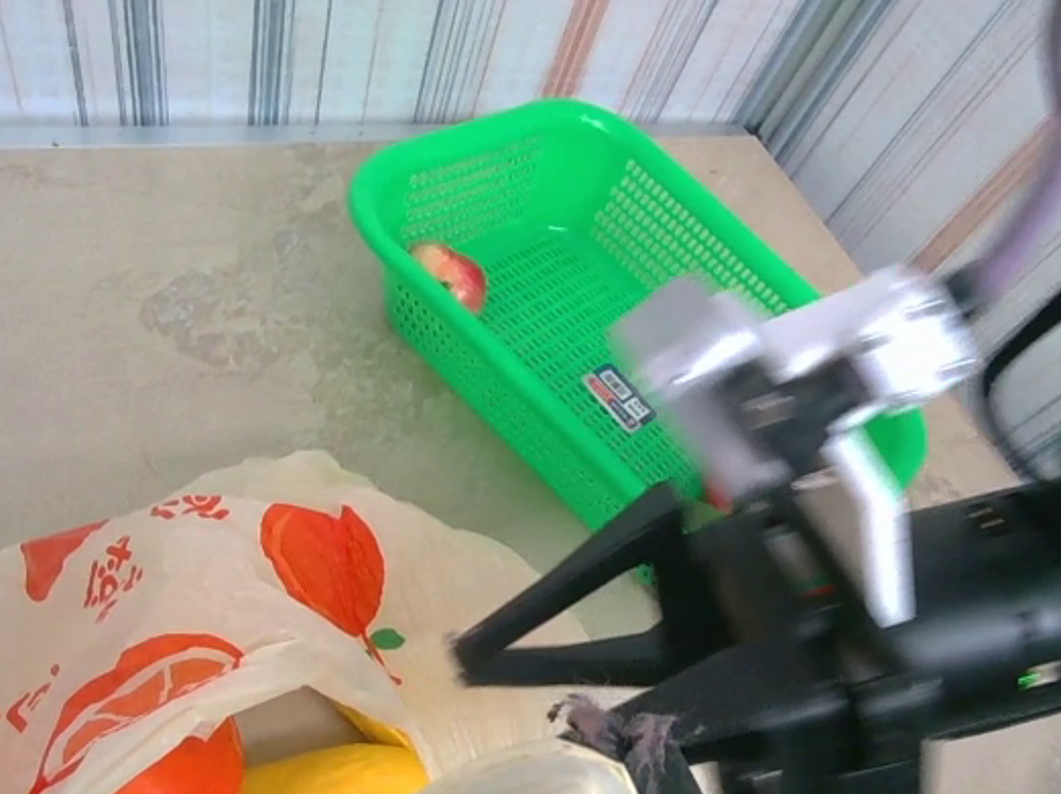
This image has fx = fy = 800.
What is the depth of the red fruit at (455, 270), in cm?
50.4
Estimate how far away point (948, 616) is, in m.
0.178
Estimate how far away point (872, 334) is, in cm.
13.8
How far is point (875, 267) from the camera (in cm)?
87.2
